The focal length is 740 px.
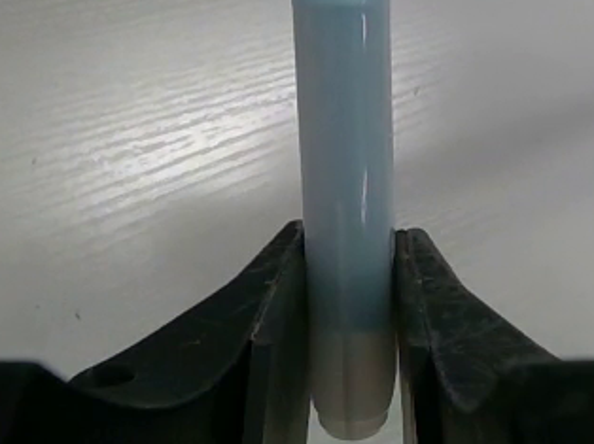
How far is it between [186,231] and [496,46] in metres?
0.146

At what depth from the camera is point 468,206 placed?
0.883 feet

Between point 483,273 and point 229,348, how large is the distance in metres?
0.192

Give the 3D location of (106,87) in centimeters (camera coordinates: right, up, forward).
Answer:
(-6.1, 4.4, 24.7)

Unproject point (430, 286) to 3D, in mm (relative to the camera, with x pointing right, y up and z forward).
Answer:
(19, -9, 106)

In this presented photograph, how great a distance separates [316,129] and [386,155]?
12mm

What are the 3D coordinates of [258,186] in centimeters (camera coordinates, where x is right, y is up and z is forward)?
(-1.2, 1.2, 25.1)

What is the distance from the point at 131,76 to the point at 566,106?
0.171 metres

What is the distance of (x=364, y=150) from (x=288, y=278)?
0.075 ft

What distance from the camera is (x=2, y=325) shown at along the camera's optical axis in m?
0.223

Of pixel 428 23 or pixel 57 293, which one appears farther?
pixel 428 23

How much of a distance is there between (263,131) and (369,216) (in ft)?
0.478

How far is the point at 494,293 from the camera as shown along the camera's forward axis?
263 millimetres

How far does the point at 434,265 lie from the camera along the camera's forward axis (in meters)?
0.116

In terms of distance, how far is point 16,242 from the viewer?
22.9 centimetres

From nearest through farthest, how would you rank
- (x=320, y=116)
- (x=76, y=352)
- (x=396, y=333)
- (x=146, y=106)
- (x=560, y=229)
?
(x=396, y=333), (x=320, y=116), (x=76, y=352), (x=146, y=106), (x=560, y=229)

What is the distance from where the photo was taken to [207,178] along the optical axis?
248 mm

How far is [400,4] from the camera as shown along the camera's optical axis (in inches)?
11.18

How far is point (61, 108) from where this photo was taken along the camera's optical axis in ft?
0.793

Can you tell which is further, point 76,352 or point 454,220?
point 454,220

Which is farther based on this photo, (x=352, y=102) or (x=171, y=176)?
(x=171, y=176)

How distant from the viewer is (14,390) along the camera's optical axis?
0.037 meters

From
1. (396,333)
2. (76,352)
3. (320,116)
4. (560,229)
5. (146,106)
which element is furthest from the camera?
(560,229)
